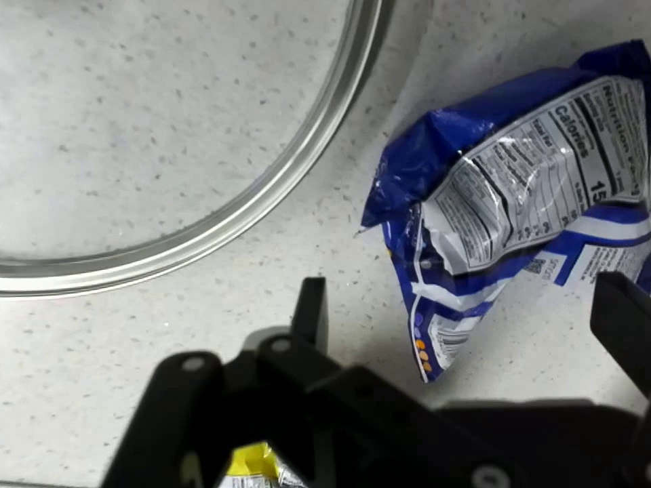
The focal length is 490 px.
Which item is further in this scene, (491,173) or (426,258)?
(426,258)

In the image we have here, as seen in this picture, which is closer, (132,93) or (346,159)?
(132,93)

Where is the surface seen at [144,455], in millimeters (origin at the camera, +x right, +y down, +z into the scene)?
(-29, 34, 83)

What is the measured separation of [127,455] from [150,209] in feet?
0.500

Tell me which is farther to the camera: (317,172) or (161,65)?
(317,172)

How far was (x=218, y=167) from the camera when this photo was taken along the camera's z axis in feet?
0.707

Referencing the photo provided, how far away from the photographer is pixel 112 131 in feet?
0.667

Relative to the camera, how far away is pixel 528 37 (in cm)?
20.3

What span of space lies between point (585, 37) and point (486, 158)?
0.246ft

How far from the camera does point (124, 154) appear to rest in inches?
8.20

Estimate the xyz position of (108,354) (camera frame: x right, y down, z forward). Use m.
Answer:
(-0.107, 0.055, 0.257)

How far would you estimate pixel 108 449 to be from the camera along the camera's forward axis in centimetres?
28.8

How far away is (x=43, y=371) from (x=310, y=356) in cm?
20.4

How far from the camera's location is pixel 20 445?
0.278m

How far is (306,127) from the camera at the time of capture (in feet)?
0.692

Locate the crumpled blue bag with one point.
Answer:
(525, 183)

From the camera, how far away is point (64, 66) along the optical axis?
190mm

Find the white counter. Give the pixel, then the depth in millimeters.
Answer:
(99, 353), 255 millimeters

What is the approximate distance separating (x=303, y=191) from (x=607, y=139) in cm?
12.6
